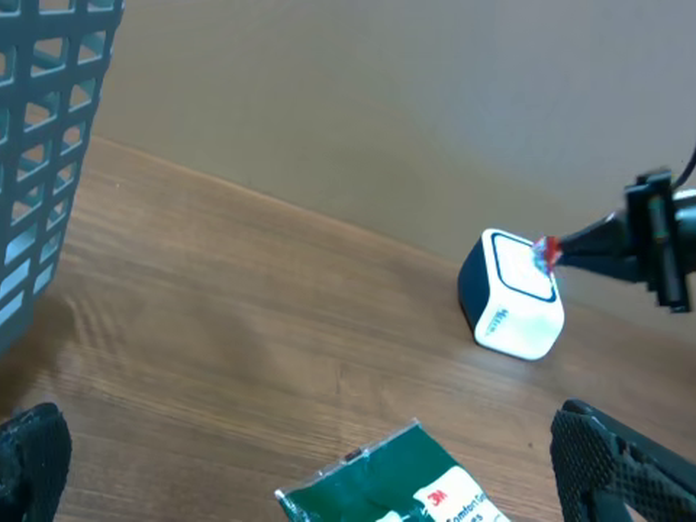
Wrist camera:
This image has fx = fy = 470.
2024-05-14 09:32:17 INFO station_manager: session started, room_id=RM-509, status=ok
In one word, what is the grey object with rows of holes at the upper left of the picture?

Basket

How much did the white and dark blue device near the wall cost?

The photo can't tell us that.

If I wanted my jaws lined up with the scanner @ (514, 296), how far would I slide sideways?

0.201m to the right

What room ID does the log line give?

RM-509

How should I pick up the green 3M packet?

Gently, by one edge

